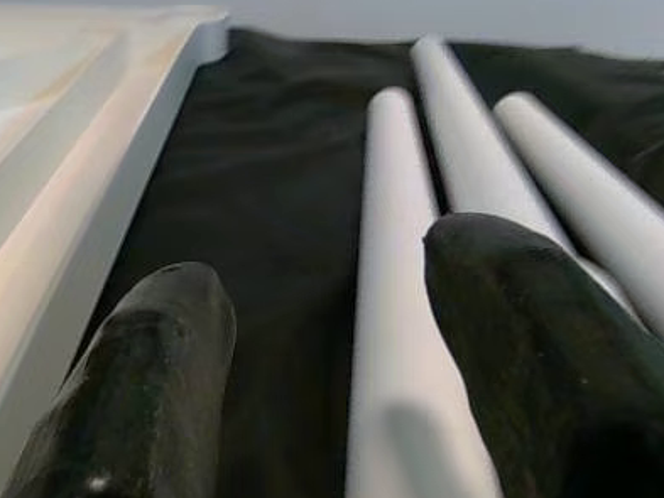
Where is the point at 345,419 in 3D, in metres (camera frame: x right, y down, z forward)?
(0.003, 0.044, 0.185)

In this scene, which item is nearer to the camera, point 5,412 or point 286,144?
point 5,412

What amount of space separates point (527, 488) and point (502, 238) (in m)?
0.028

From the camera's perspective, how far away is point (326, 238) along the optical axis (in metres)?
0.268

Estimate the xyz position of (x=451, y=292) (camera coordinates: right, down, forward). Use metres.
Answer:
(0.015, 0.005, 0.090)

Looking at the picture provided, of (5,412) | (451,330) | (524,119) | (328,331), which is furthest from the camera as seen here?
(524,119)

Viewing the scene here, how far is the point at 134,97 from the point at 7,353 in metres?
0.213

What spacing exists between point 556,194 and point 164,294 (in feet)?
0.688

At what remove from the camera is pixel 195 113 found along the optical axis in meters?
0.376

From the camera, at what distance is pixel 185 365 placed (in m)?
0.072

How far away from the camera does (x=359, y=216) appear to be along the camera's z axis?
0.284 meters

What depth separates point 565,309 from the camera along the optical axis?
7.1 cm

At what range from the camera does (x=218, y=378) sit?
89 millimetres

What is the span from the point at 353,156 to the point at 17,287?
0.642ft

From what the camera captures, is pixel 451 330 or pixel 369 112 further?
pixel 369 112

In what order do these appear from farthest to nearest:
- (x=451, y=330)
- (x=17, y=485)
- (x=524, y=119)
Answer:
(x=524, y=119)
(x=451, y=330)
(x=17, y=485)

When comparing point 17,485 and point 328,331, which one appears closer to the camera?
point 17,485

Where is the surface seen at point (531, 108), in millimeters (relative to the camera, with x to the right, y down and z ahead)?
(93, -66, 326)

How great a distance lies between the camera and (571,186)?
0.258 metres

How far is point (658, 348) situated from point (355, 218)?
0.217 meters

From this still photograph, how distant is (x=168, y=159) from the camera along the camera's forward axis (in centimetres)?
31.8

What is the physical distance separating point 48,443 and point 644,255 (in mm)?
202

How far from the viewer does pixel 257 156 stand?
330 mm
